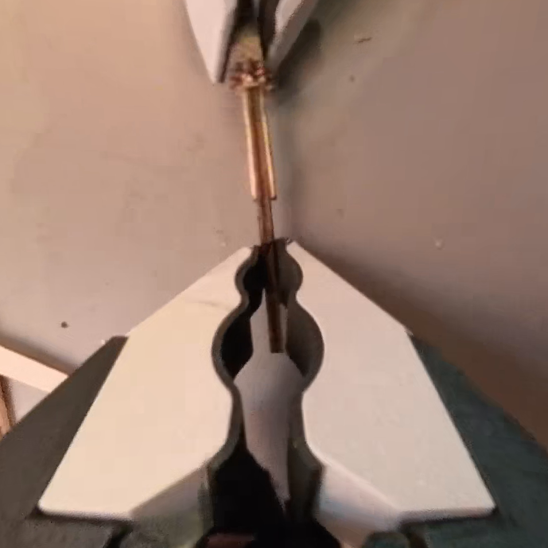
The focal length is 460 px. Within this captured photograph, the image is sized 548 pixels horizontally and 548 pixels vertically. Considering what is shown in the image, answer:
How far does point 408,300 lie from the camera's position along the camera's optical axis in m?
0.155

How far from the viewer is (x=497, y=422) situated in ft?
0.248

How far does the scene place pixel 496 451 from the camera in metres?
0.070

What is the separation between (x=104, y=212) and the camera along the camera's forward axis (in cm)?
16.8

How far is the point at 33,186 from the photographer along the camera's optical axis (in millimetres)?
172

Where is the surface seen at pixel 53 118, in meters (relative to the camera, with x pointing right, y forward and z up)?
(-0.084, 0.178, 0.059)

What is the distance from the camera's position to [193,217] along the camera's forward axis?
16.6 centimetres

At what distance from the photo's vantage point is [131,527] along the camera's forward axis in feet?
0.199

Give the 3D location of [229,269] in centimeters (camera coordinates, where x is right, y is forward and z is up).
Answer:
(-1.1, 11.8, 0.1)

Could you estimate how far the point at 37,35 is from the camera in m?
0.186

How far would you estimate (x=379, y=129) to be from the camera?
16.8 centimetres

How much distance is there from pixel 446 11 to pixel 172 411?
0.175 m

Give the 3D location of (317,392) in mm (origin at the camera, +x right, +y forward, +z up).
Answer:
(8, 80, -21)
